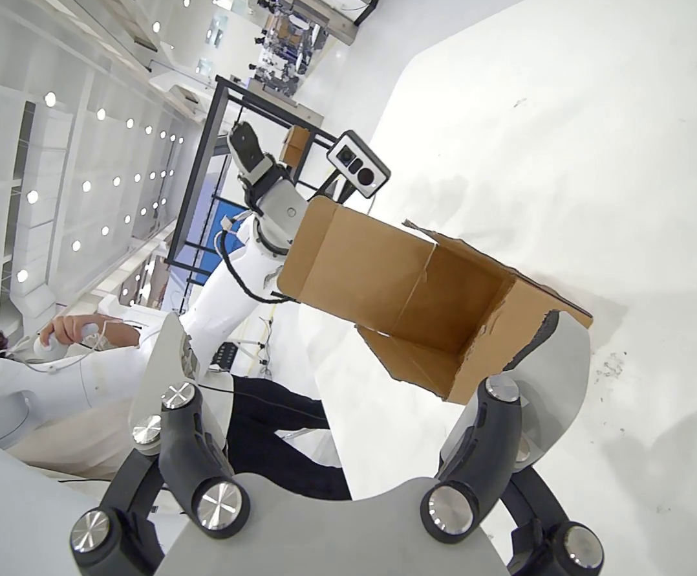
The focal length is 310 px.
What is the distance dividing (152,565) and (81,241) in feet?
20.287

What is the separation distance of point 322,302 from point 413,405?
0.158 metres

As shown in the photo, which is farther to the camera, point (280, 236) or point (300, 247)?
point (280, 236)

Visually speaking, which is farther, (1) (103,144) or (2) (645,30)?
(1) (103,144)

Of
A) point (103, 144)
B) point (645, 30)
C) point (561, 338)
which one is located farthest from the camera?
point (103, 144)

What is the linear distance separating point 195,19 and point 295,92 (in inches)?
70.77

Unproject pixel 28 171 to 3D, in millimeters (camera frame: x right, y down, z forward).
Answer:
(-3868, -1401, 3503)

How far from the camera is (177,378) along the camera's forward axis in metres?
0.091

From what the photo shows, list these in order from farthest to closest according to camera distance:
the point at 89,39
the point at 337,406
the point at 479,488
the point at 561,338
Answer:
1. the point at 89,39
2. the point at 337,406
3. the point at 561,338
4. the point at 479,488

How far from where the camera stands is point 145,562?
5.9 centimetres

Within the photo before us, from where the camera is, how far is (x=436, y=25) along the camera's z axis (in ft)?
6.360

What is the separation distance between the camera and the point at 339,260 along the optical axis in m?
0.238

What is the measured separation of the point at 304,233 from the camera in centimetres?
23.2

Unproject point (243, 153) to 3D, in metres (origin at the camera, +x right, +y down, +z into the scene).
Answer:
(-0.084, -0.103, 0.239)

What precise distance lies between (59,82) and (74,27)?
2.201 feet

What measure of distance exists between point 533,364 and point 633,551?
158 mm

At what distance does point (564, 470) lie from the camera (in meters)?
0.178

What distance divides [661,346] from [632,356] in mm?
15

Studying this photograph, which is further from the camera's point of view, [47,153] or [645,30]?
[47,153]

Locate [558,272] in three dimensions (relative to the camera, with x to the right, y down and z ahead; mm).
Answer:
(150, -11, 219)

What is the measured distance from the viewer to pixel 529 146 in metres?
0.276

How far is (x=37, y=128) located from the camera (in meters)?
3.412

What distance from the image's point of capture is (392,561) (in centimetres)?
4.9
